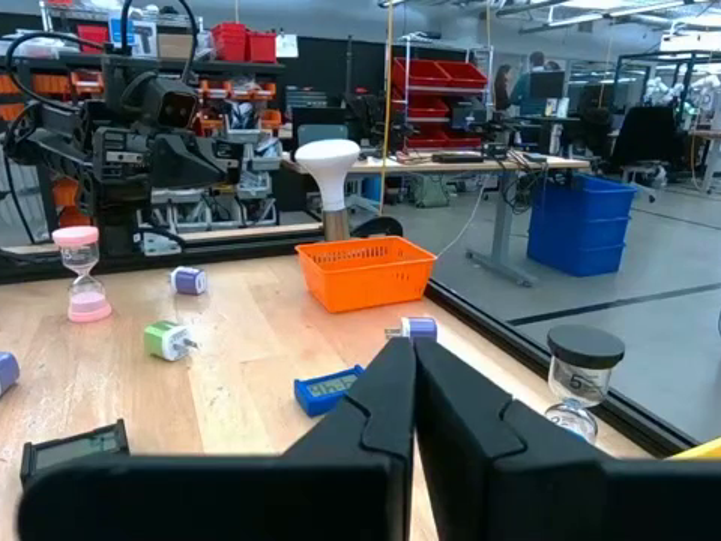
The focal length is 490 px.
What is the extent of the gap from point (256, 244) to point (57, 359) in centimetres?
36.5

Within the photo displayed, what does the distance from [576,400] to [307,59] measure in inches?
158.79

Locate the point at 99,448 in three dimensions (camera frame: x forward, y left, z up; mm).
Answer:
(327, 175, -120)

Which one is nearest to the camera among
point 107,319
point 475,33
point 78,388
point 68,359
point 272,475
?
point 272,475

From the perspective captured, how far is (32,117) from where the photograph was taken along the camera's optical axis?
28.66 inches

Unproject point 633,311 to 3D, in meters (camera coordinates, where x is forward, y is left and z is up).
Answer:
(2.643, -1.486, -0.225)

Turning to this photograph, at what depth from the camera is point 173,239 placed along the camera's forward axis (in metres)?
0.738

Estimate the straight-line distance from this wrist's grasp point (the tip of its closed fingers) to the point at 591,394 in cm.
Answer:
24.5

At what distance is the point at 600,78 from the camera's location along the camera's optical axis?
4.524m

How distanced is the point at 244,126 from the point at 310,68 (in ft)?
6.275

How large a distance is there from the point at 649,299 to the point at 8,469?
314.4 cm

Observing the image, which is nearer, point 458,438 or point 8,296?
point 458,438

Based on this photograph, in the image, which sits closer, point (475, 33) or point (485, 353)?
point (485, 353)

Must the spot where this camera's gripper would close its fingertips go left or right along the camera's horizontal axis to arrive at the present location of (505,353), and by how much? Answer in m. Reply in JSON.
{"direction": "right", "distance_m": 0.135}

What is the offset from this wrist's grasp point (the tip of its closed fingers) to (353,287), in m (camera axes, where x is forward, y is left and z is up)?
(0.471, 0.019, -0.001)

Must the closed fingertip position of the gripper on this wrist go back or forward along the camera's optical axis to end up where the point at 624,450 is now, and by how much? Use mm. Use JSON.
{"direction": "forward", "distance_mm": 248}

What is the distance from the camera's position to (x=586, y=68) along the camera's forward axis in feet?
14.872

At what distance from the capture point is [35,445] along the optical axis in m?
0.330

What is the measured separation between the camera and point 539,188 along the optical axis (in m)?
3.203

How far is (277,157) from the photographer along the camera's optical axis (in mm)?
2331

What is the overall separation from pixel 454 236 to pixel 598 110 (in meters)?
1.951

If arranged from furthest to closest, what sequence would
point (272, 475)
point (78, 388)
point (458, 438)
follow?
1. point (78, 388)
2. point (458, 438)
3. point (272, 475)

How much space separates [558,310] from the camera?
263.1 cm

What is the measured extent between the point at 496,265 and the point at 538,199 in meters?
0.542

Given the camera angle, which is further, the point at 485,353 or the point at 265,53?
the point at 265,53

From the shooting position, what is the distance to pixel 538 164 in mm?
2634

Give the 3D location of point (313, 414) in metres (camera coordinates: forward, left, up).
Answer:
(0.388, 0.037, -0.114)
